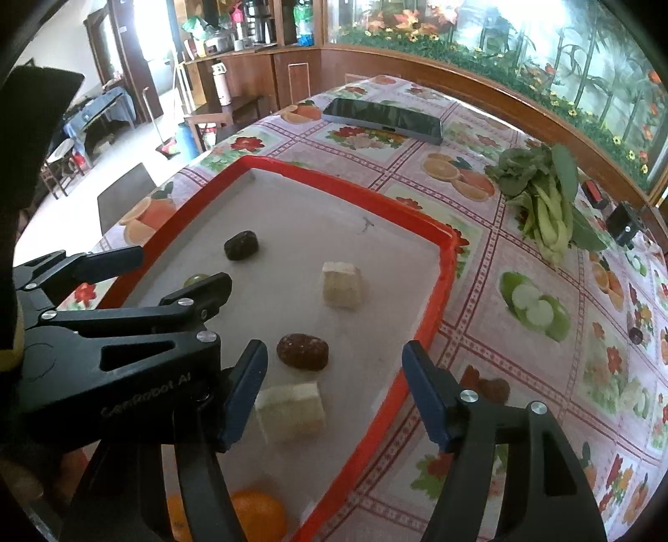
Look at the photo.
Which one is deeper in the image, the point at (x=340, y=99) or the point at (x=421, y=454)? point at (x=340, y=99)
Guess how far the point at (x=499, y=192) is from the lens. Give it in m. 0.235
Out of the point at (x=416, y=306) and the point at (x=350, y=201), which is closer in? point at (x=416, y=306)
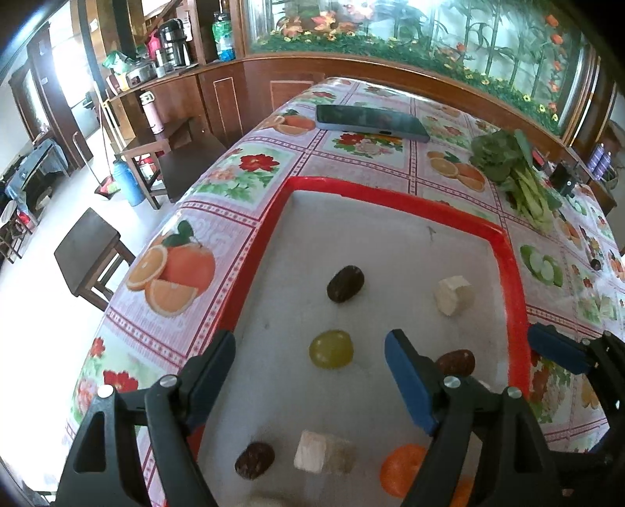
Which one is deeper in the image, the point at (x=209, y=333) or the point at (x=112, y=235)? point at (x=112, y=235)
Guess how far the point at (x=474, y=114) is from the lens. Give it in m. 0.756
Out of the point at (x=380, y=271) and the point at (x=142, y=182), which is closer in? point at (x=380, y=271)
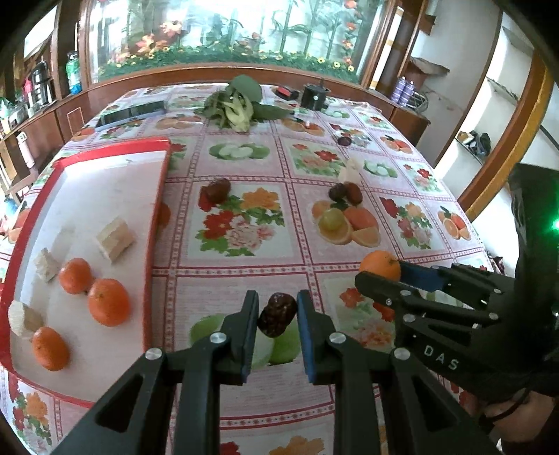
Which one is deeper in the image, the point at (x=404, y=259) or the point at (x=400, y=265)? point at (x=404, y=259)
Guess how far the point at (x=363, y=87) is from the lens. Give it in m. 1.093
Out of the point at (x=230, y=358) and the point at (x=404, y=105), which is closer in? point at (x=230, y=358)
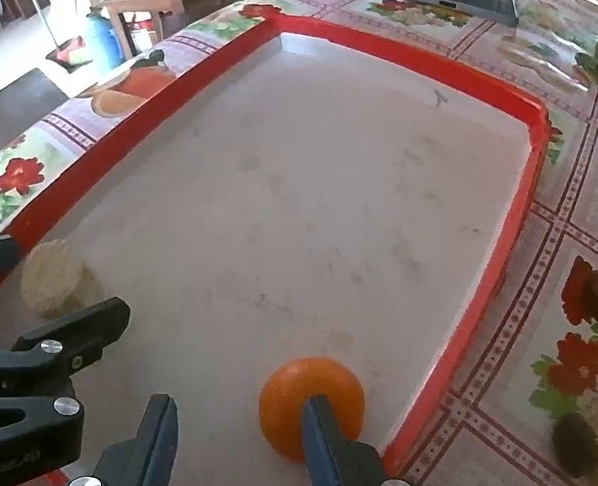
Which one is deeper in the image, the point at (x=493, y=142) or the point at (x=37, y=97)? point at (x=37, y=97)
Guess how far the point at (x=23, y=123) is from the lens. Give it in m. 0.792
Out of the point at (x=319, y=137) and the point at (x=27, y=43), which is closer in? point at (x=319, y=137)
